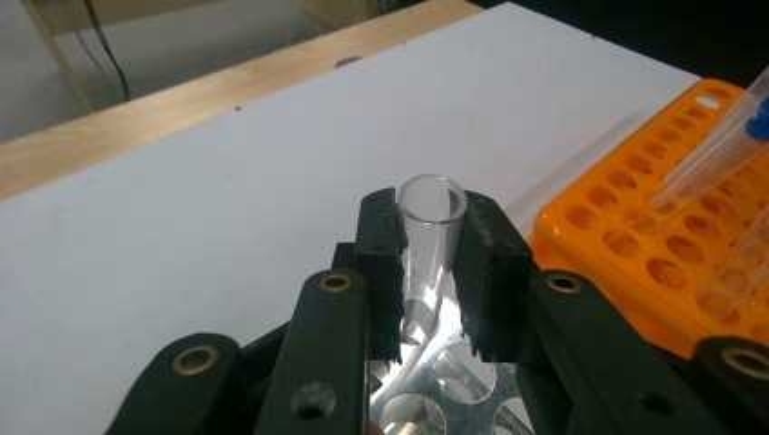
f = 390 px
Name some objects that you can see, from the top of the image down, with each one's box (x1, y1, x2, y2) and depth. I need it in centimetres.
orange test tube rack: [530, 80, 769, 357]; 17.8 cm
plastic tube blue cap: [745, 98, 769, 141]; 15.2 cm

